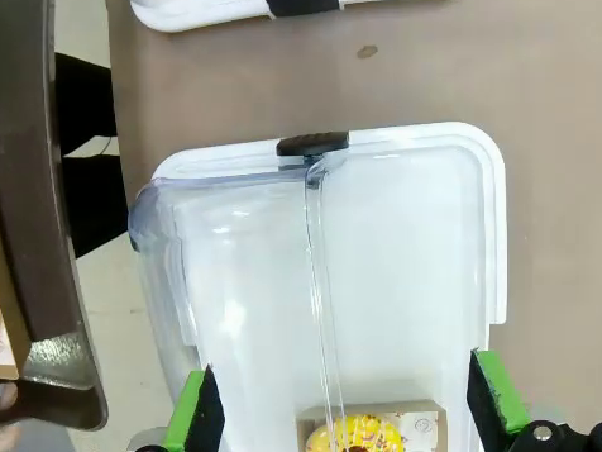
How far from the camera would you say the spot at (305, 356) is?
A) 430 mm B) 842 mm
A
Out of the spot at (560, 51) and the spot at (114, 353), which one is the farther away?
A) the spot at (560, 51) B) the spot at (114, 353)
B
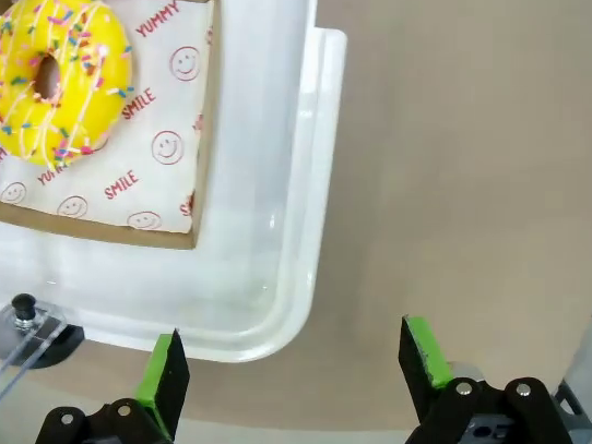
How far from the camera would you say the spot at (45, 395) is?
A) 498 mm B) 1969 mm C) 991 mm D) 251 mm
D
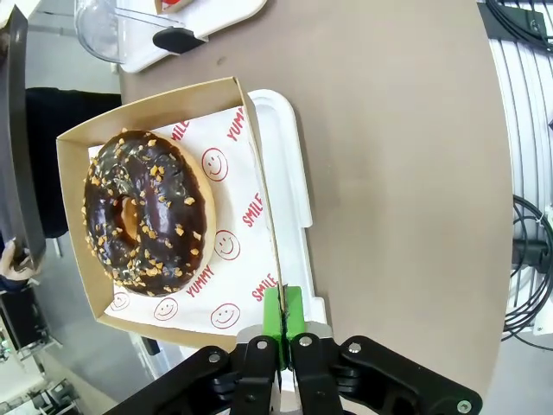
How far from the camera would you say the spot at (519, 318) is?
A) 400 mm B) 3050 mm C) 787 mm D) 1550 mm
A
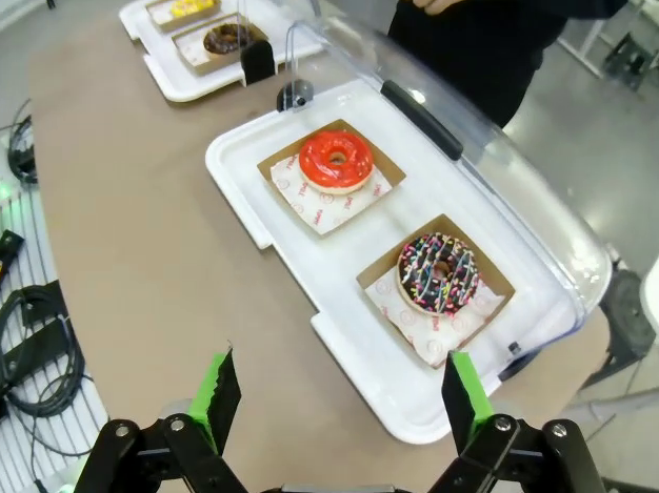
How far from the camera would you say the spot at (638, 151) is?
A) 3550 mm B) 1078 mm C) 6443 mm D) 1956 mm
D
